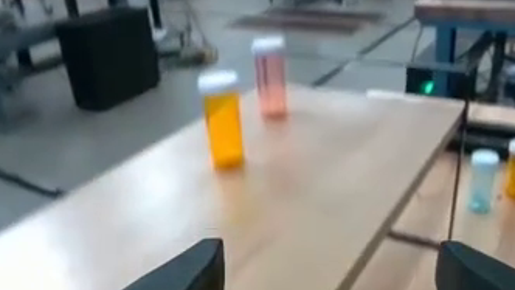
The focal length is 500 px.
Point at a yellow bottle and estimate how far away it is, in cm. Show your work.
Location: (217, 82)
Opposite edges: (217, 71), (226, 168)
Apparent size = sqrt((226 - 217)^2 + (168 - 71)^2) = 97 px
Real size ≈ 6.6 cm
Depth = focal length * real size / apparent size = 500 * 6.6 / 97 = 34.0 cm
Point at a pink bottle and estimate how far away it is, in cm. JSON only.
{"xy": [269, 47], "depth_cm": 39.8}
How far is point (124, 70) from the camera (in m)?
3.39
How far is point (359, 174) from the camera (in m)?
0.33
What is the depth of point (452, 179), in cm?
60.4
